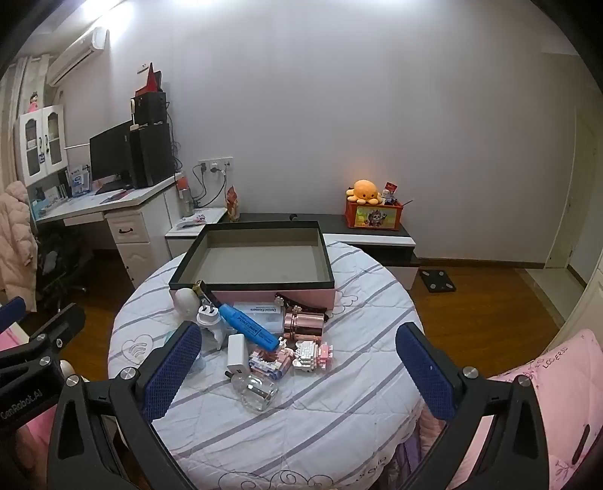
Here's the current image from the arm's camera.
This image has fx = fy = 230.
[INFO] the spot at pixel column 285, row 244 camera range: 56cm.
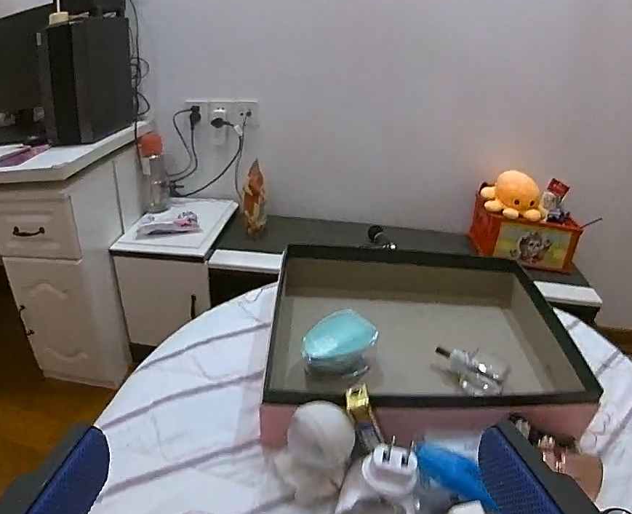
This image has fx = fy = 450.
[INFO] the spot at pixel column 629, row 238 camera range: 144cm.
